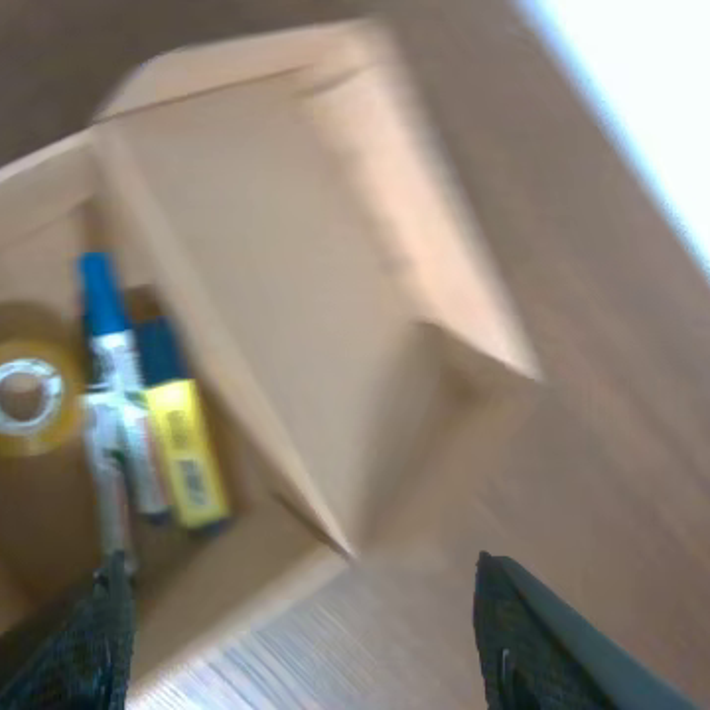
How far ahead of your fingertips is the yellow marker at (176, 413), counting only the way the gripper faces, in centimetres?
I'd say 20.6 centimetres.

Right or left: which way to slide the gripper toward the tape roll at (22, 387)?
The answer is left.

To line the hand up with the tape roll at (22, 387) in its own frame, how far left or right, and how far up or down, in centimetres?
The in-plane displacement from the gripper axis to the tape roll at (22, 387) amounts to 14.1 centimetres to the left and 7.4 centimetres down.

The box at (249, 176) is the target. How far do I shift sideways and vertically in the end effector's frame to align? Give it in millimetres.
The alignment correction needed for the box at (249, 176) in the end effector's frame is 26 millimetres to the left and 27 millimetres up.

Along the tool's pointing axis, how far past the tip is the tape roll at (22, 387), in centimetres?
20.4 centimetres more.

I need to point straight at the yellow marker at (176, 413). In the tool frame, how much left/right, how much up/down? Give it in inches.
Move 2.6 inches to the left and 3.5 inches down.

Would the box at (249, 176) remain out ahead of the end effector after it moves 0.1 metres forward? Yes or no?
yes

